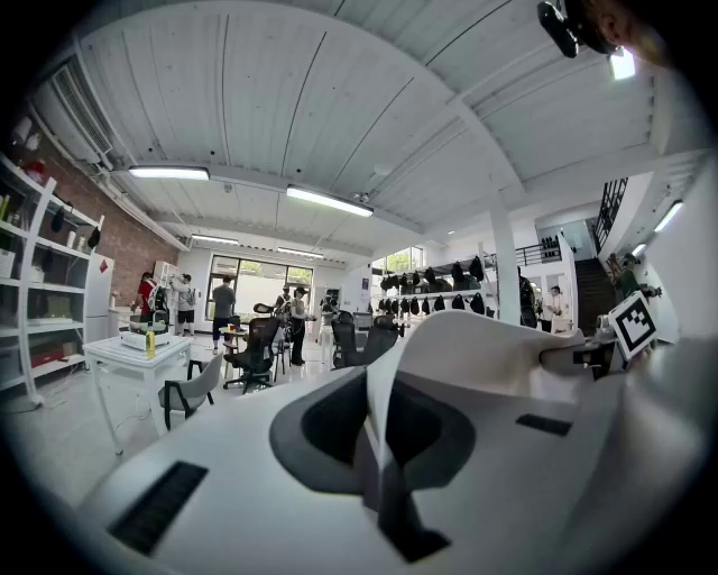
The point at (x=321, y=158) lies at roughly 169 centimetres from the camera.
The range from the camera to the point at (x=303, y=279) is 507 centimetres.
The distance separating the point at (x=303, y=279) and the point at (x=321, y=158) is roughly 386 centimetres.
